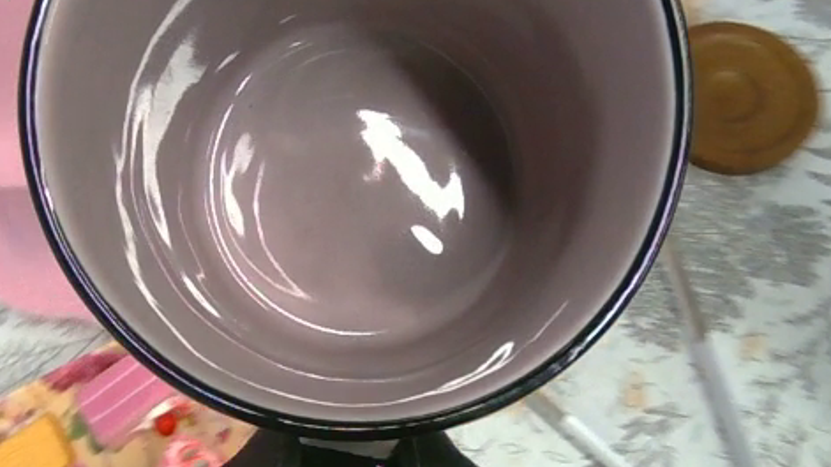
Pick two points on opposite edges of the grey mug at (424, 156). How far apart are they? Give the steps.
Real span ≈ 8.6 cm
Edge pixels: (29, 156), (683, 156)
Span in pixels = 683 - 29 = 654 px
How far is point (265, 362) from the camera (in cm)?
12.5
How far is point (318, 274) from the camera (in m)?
0.14
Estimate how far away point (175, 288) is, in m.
0.12
